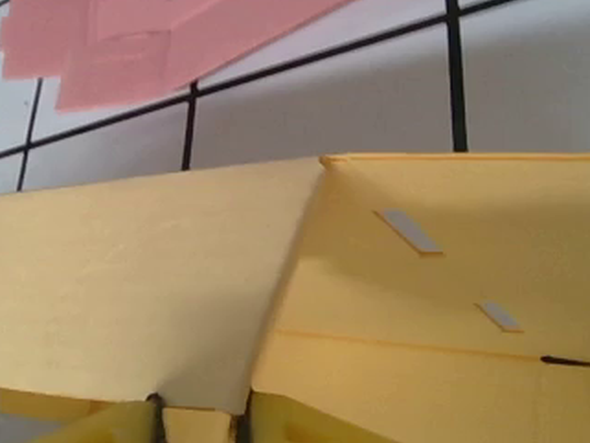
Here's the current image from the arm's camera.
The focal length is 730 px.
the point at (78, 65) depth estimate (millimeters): 282
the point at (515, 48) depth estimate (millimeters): 207
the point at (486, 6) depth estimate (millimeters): 216
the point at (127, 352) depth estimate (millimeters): 99
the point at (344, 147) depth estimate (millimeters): 227
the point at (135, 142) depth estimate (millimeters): 281
